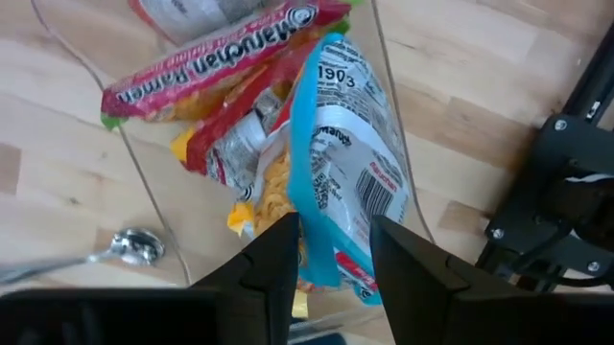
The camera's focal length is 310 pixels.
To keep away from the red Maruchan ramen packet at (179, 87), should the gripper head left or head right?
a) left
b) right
b

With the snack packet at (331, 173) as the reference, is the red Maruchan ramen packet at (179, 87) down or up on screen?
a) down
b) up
b

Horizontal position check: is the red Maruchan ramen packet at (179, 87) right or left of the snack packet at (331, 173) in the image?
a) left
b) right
a

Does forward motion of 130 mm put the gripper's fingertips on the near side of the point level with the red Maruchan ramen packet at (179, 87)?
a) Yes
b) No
b

